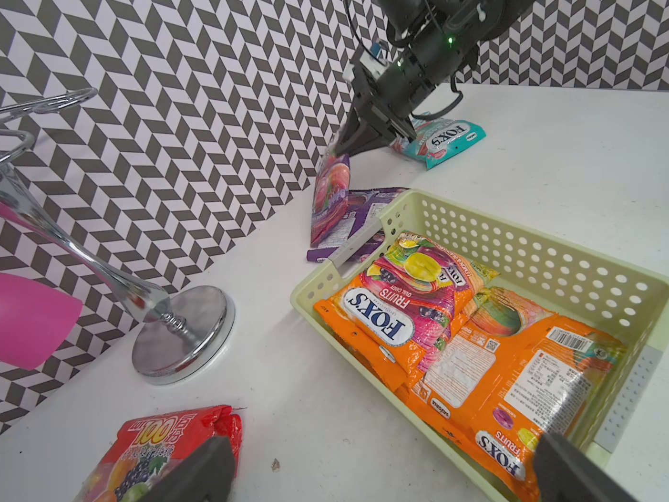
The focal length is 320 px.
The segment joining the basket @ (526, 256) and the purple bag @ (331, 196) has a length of 0.300m.
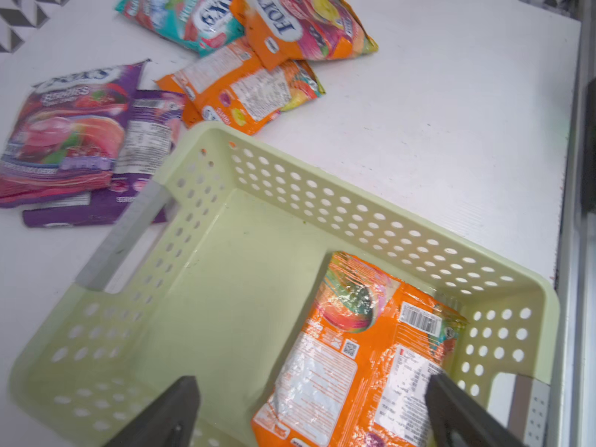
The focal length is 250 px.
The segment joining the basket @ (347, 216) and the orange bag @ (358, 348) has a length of 0.109m.
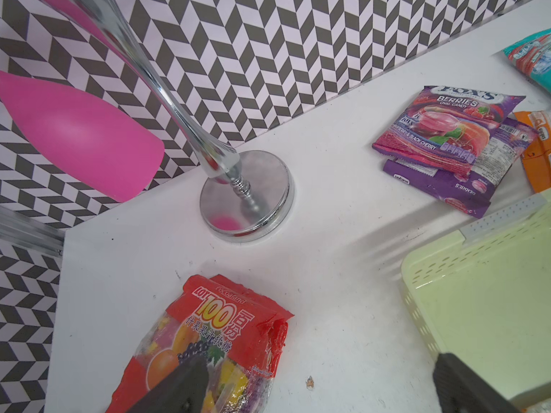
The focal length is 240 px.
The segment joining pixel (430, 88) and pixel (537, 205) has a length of 0.264m.
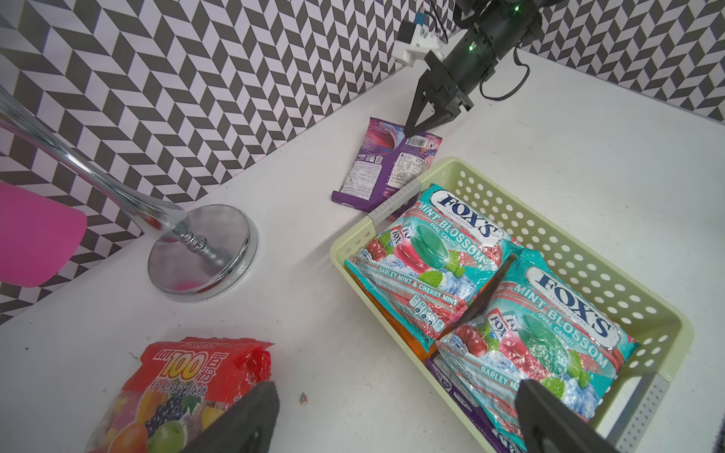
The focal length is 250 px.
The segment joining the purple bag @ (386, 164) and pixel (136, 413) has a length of 0.444m.
